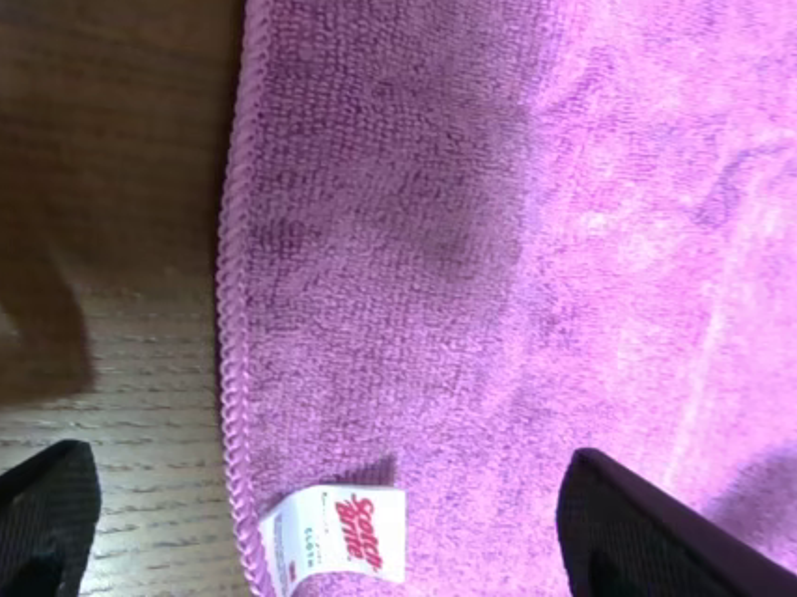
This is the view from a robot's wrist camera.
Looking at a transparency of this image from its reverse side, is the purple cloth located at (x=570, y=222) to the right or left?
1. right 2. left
2.
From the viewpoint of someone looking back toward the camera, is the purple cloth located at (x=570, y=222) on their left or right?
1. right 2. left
2.
